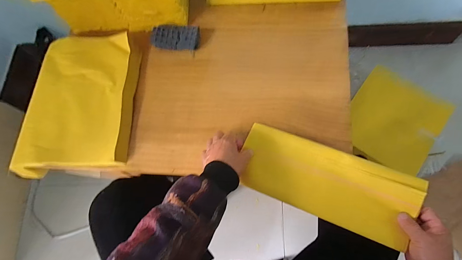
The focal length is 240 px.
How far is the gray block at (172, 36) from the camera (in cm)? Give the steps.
Opposite edges: (150, 37), (200, 38)
True size ≈ 11.4 cm
Size in pixels = √((200 - 150)² + (38 - 37)²) = 50 px
Distance = focal length × true size / size in pixels = 240 × 11.4 / 50 = 54.7 cm
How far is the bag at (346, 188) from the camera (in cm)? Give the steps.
Opposite edges: (244, 147), (421, 209)
True size ≈ 33.2 cm
Size in pixels = √((421 - 244)² + (209 - 147)²) = 188 px
Distance = focal length × true size / size in pixels = 240 × 33.2 / 188 = 42.4 cm
